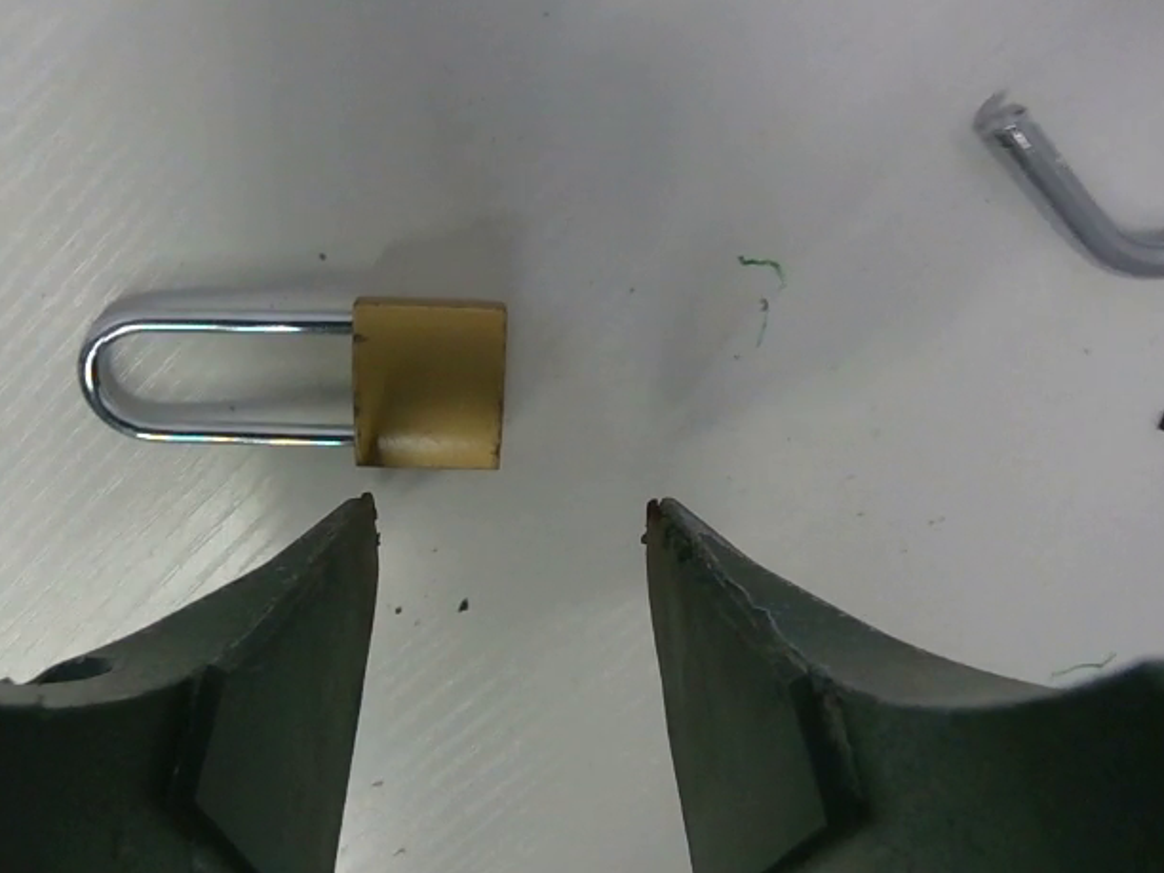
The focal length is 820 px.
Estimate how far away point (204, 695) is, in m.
0.07
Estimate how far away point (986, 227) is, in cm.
15.9
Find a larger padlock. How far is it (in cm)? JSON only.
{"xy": [430, 343], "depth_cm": 14.0}
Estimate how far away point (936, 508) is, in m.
0.18
